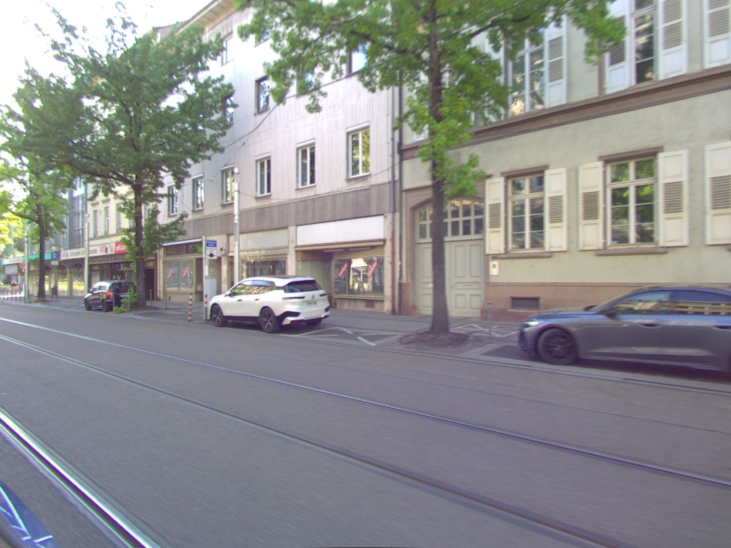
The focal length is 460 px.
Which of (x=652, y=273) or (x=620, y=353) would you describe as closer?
(x=620, y=353)

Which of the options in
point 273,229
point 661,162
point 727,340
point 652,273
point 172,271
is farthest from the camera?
point 172,271

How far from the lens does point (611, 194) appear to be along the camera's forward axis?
12595 millimetres

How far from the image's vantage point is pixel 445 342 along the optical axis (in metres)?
10.5

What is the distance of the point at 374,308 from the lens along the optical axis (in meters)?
18.3

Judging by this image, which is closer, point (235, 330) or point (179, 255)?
point (235, 330)

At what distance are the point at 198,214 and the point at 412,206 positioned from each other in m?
15.5

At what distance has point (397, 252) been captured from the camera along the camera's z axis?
17133 millimetres

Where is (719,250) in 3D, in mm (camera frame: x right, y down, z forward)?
(8387, -529, 10765)

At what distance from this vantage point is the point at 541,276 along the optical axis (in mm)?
13543

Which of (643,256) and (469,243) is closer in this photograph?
(643,256)

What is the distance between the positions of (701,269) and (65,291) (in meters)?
51.1

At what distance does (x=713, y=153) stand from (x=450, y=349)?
780 centimetres

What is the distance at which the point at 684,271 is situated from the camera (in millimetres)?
11216

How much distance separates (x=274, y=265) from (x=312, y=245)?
7.84m

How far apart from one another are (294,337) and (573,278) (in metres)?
8.15

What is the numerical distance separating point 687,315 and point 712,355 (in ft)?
2.14

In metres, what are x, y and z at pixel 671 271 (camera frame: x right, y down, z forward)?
(7.67, -0.07, 11.37)

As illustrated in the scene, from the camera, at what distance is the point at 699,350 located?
6.93 m

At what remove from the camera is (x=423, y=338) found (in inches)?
433

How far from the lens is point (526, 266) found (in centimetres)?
1385

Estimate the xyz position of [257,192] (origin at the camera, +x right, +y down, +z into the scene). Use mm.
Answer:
(-5538, -4030, 23310)

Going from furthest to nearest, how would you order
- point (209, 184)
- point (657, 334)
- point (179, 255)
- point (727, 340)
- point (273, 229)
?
1. point (179, 255)
2. point (209, 184)
3. point (273, 229)
4. point (657, 334)
5. point (727, 340)
